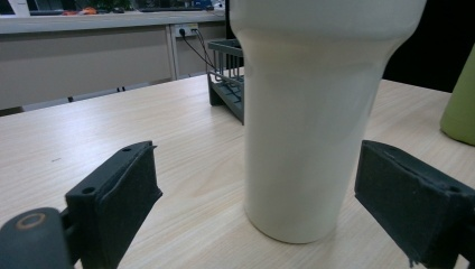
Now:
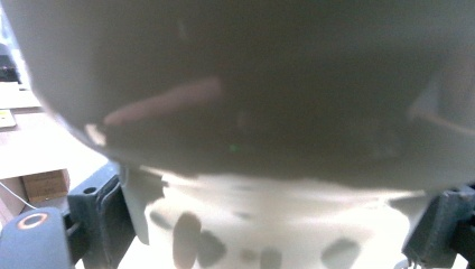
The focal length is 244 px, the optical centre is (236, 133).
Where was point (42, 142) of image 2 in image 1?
[0, 76]
